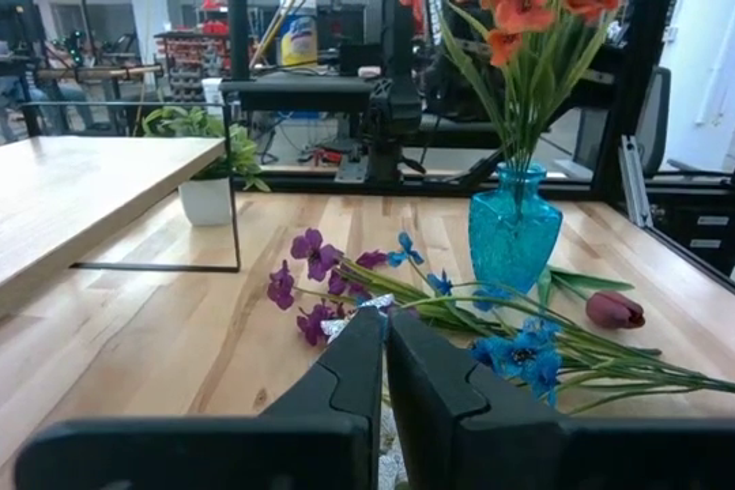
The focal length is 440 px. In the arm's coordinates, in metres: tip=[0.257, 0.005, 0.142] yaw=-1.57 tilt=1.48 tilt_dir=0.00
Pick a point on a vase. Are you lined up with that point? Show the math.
Vase: pixel (513, 222)
Spot straight below the gripper: below the image
Error right in the image ≈ 0.151 m
Error up in the image ≈ 0.298 m
Image right, in the arm's axes = (cos(yaw), sin(yaw)) = (cos(-1.57), sin(-1.57)) = (0.001, -1.000)
Image up, in the arm's axes = (-sin(yaw), cos(yaw)) = (1.000, 0.001)
Move = error right · image right + error up · image up = 0.151 · (0.001, -1.000) + 0.298 · (1.000, 0.001) = (0.298, -0.151) m
New position = tip + move = (0.257, 0.005) + (0.298, -0.151) = (0.555, -0.146) m
Distance to move = √(0.298² + (-0.151)²) = 0.334 m
Lined up (within 0.02 m)? 0.334 ≥ 0.02, so no
